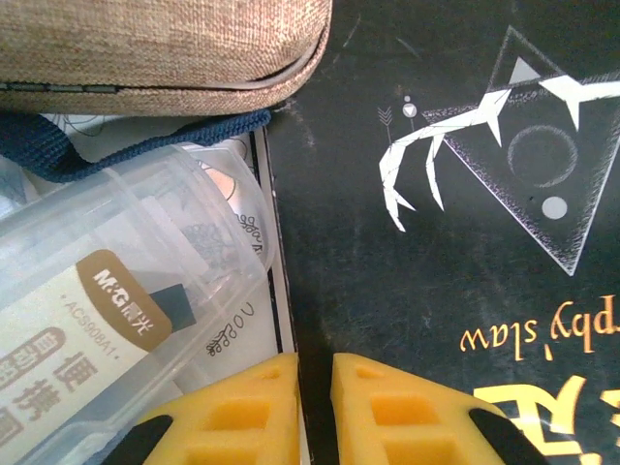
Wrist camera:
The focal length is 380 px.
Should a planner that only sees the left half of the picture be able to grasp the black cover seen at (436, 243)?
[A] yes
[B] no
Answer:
B
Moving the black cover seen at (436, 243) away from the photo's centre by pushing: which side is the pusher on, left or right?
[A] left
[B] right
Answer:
A
